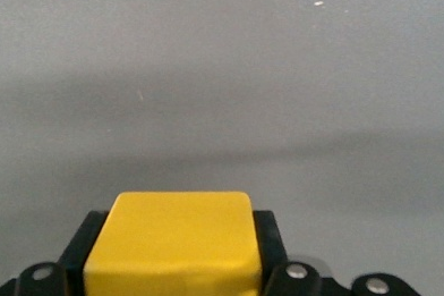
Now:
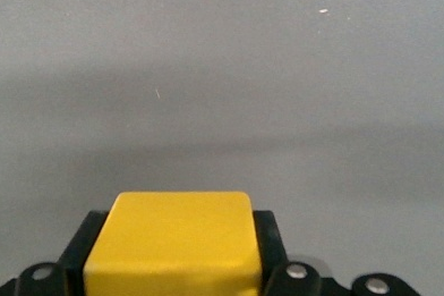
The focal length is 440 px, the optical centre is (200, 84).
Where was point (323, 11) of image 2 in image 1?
[318, 4]
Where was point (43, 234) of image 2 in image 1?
[21, 247]
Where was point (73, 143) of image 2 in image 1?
[51, 149]
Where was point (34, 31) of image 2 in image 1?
[7, 29]
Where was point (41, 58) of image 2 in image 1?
[15, 58]
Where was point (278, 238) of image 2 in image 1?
on the gripper
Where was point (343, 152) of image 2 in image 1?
[342, 156]
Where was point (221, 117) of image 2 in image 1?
[210, 120]
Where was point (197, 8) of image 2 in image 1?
[182, 2]
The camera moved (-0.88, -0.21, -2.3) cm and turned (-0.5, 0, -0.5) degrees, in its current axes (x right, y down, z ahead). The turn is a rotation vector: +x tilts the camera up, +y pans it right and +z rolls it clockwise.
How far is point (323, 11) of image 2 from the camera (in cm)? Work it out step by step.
In image 1: (318, 4)
Lens distortion: small
Without the rotation = (318, 4) rotated by (0.5, 0, 0.5) degrees = (319, 1)
Disparity in y = 1 - 11 = -10 px
Pixels from centre = 1 - 84 = -83 px
Depth = (focal length * move down - pixels from centre * move ahead) / disparity = (440 * (-0.21) - (-83) * (-2.3)) / (-10) = (-92.4 - 190.9) / (-10) = -283.3 / (-10) = 28.3 cm
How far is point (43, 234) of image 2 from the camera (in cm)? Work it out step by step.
In image 1: (21, 247)
Lens distortion: small
Without the rotation = (21, 247) rotated by (0.5, 0, 0.5) degrees = (20, 241)
Disparity in x = 20 - 43 = -23 px
Pixels from centre = 20 - 200 = -180 px
Depth = (focal length * move right - pixels from centre * move ahead) / disparity = (440 * (-0.88) - (-180) * (-2.3)) / (-23) = (-387.2 - 414) / (-23) = -801.2 / (-23) = 34.8 cm
